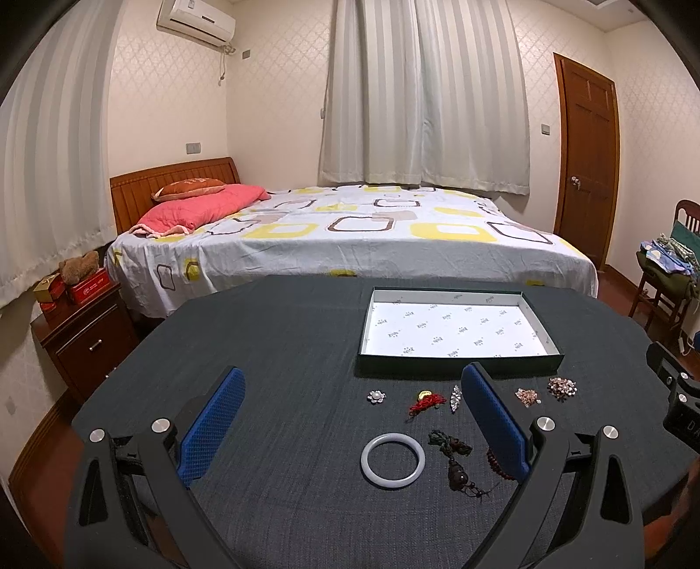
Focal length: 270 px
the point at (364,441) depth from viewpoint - 28 cm
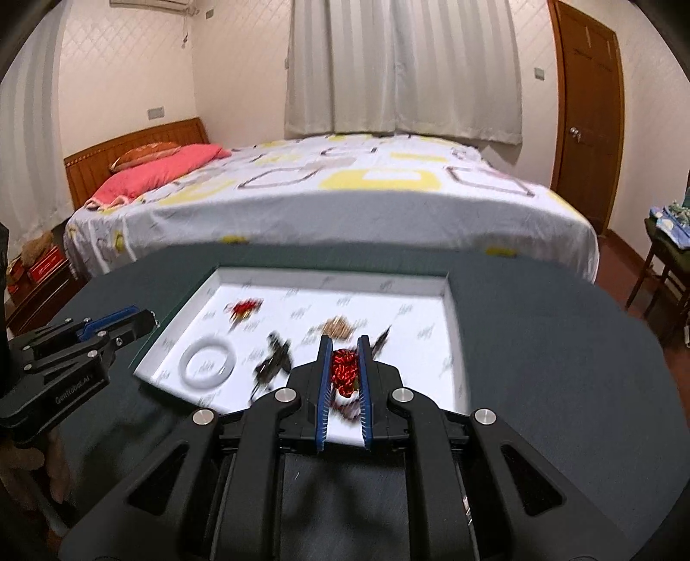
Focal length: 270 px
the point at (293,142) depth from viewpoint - 162 cm
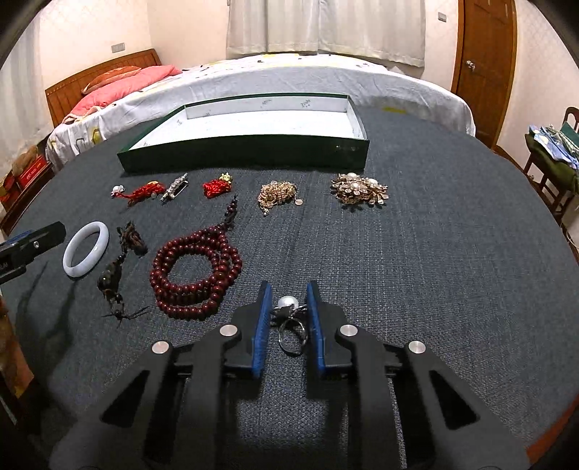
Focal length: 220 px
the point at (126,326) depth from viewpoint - 11 cm
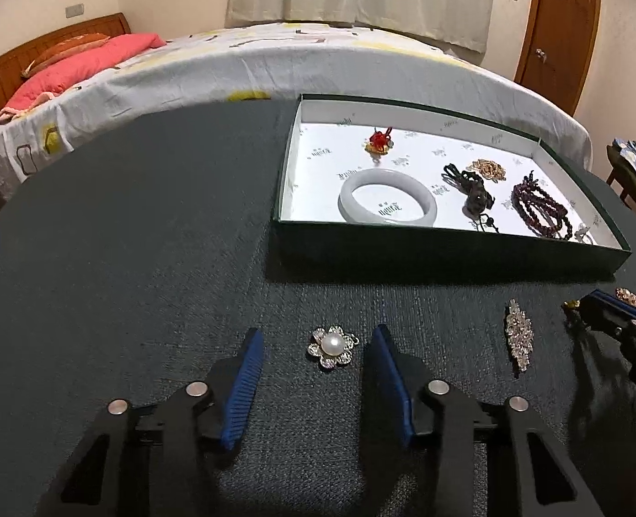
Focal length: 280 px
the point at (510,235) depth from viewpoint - 13 cm
